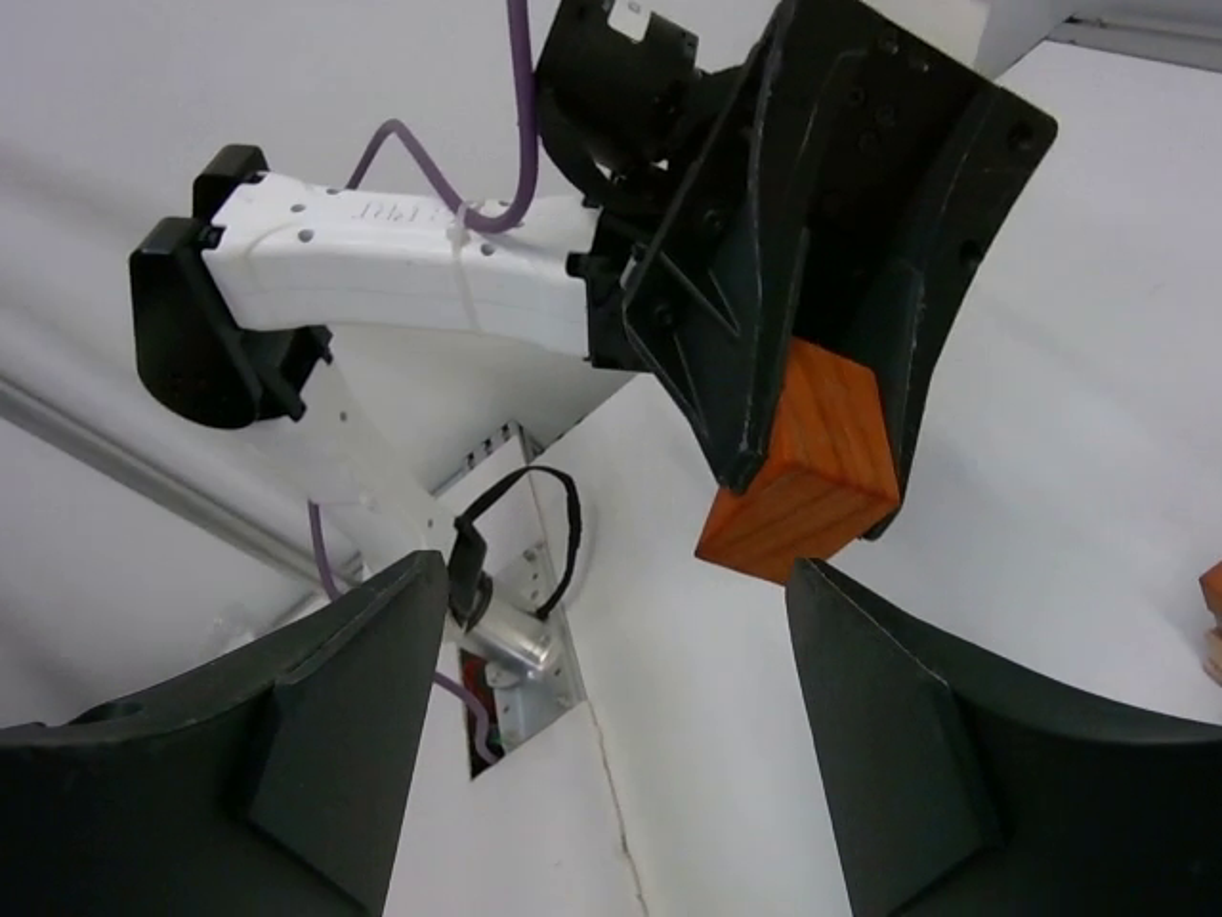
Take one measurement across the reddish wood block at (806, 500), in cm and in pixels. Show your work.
Real span: about 5.7 cm
Edge pixels: (768, 580), (871, 371)
Span in the image = sqrt((871 - 768)^2 + (580 - 371)^2) = 233 px
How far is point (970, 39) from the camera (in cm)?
21.5
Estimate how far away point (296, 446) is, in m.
0.45
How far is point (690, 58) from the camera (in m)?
0.27
